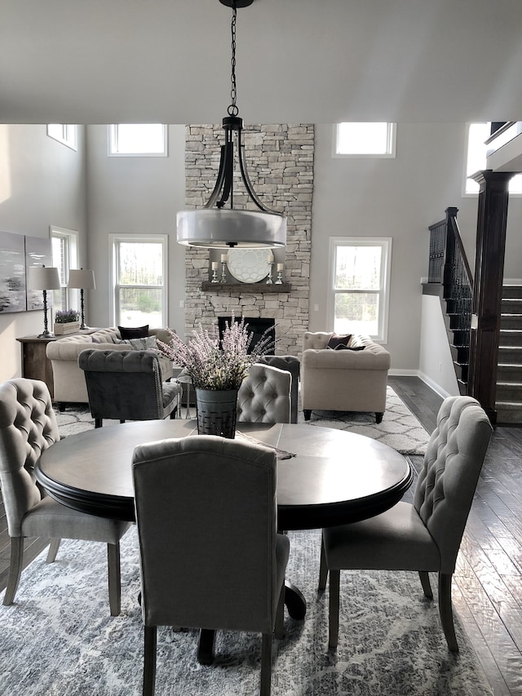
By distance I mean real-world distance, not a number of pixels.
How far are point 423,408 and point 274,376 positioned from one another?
13.0 ft

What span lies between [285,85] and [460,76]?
1.14 meters

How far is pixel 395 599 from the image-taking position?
2615mm

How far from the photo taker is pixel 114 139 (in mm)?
9062

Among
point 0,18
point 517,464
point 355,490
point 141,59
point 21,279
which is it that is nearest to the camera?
point 355,490

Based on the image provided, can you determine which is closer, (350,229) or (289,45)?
(289,45)

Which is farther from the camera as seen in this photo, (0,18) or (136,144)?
(136,144)

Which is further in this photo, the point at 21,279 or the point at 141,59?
the point at 21,279

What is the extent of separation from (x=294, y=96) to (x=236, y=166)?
15.2 feet

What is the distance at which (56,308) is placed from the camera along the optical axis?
27.0 ft

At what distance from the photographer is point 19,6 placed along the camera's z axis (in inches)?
109

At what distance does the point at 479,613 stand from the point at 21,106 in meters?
4.56

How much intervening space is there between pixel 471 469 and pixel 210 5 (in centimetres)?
240

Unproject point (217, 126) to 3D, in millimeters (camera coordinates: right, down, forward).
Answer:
(-683, -3474, 8828)

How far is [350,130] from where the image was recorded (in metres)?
8.78

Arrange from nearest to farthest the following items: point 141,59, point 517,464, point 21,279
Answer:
1. point 141,59
2. point 517,464
3. point 21,279

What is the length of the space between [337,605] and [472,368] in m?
4.27

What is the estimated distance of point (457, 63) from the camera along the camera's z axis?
339 cm

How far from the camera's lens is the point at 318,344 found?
752cm

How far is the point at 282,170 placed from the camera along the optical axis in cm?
877

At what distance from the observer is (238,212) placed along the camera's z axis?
6.36 ft

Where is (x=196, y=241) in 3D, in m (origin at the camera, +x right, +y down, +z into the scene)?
(-0.23, -0.38, 2.02)

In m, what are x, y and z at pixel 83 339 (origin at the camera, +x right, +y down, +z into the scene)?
(-1.95, -0.10, 6.19)
